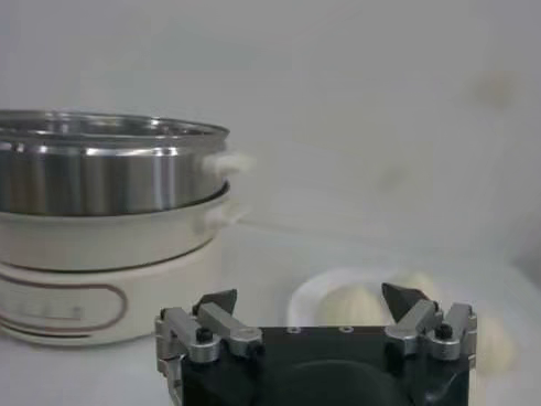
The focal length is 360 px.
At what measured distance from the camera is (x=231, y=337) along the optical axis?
0.490 ft

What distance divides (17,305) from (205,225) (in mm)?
191

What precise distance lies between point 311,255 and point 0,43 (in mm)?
805

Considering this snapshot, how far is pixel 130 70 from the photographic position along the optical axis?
77.7 cm

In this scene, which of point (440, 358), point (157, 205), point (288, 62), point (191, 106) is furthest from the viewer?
point (191, 106)

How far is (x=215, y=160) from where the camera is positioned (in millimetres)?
403

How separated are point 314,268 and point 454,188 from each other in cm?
30.9

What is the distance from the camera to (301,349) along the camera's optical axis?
15.0 cm

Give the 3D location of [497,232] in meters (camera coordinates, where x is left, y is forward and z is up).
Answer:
(-0.437, 0.666, -0.056)

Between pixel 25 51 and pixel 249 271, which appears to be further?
pixel 25 51

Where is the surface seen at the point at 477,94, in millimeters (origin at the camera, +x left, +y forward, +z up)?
(-373, 630, 195)

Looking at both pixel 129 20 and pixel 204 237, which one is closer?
pixel 204 237

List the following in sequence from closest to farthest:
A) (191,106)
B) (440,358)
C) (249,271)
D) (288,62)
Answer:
(440,358)
(249,271)
(288,62)
(191,106)

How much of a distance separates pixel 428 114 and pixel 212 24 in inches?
17.79

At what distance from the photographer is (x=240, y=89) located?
73.5cm

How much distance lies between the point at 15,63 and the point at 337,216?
0.77 m

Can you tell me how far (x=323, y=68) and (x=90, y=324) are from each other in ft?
1.84

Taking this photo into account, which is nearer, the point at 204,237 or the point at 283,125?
the point at 204,237

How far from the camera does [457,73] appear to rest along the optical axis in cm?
63.0

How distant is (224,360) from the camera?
0.15 meters

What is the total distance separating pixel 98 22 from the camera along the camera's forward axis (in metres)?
0.77

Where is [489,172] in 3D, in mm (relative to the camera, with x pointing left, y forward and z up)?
(-410, 649, 57)

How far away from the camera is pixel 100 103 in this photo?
0.80 meters
